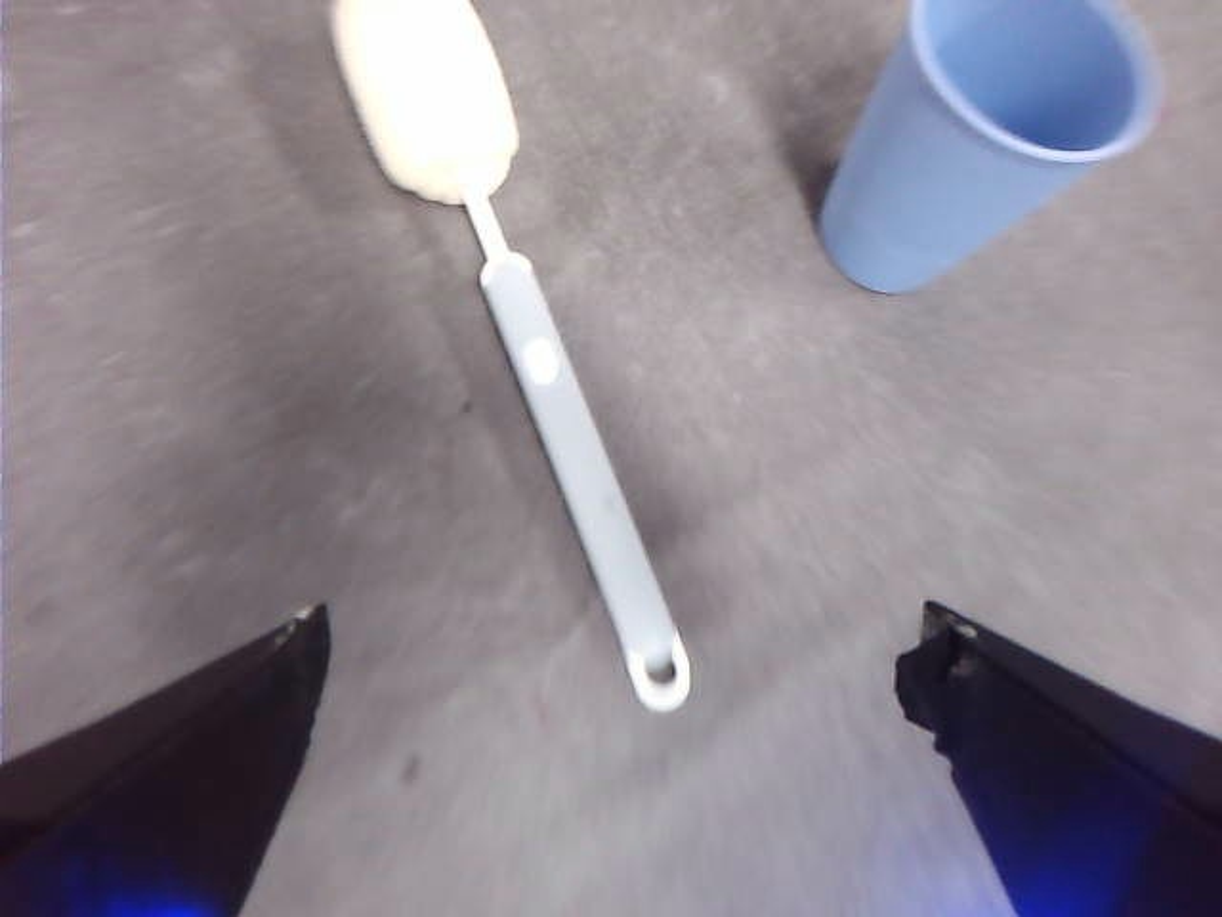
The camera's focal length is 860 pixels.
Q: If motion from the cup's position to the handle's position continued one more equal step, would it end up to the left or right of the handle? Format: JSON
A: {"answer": "left"}
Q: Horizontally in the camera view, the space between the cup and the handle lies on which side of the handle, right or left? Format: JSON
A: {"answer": "right"}
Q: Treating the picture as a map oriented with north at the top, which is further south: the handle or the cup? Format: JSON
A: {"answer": "the handle"}
